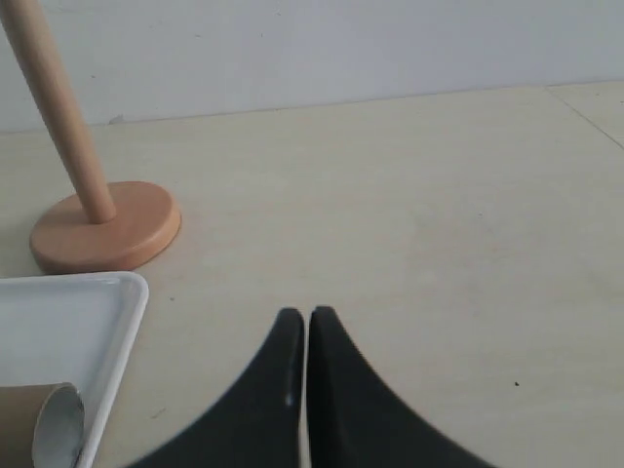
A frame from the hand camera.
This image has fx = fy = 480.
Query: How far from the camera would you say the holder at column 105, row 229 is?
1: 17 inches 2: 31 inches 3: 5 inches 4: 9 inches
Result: 1: 17 inches
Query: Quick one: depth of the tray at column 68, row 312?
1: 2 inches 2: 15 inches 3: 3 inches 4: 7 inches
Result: 2: 15 inches
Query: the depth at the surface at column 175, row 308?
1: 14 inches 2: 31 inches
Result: 1: 14 inches
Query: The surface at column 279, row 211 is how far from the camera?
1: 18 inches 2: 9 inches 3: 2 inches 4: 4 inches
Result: 1: 18 inches
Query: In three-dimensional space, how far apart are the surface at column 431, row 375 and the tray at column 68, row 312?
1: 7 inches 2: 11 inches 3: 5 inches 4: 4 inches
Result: 2: 11 inches
